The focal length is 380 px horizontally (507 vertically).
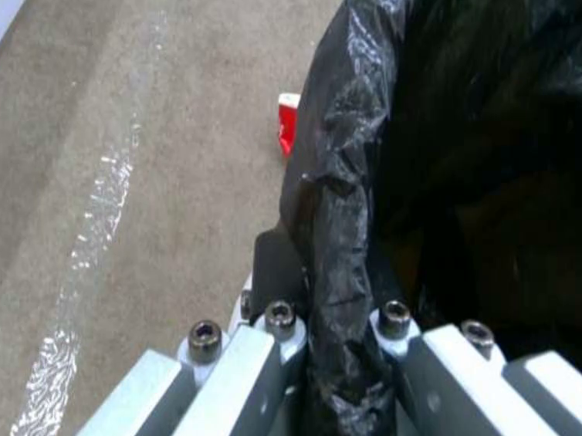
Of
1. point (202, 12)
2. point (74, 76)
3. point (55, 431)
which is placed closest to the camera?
point (55, 431)

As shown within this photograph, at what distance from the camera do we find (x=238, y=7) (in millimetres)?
784

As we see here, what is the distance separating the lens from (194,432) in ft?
0.22

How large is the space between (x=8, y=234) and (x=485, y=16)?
0.58 meters

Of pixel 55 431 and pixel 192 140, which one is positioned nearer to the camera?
pixel 55 431

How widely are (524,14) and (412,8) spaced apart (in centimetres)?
5.2

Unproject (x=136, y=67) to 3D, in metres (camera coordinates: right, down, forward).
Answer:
(-0.273, -0.199, 0.659)

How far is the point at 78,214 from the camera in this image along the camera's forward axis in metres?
0.53

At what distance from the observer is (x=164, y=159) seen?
0.60 metres

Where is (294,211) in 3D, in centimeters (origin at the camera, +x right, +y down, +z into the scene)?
(0.1, -0.2, 11.5)

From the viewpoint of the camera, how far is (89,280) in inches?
19.68

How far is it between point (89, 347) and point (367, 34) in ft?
1.57

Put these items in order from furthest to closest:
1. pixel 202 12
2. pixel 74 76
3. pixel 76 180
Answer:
pixel 202 12 → pixel 74 76 → pixel 76 180

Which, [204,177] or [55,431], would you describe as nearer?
[55,431]

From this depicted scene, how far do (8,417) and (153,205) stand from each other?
0.27 metres

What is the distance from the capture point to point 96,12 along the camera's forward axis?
0.69 m

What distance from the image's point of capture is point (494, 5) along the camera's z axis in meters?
0.15

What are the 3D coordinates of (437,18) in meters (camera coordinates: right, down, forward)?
(0.055, -0.057, 0.144)

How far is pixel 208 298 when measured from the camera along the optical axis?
1.740 ft

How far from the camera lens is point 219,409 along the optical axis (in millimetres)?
71

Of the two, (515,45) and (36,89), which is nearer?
(515,45)

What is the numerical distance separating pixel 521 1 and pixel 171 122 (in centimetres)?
56.8

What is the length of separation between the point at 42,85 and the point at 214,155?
0.958 ft
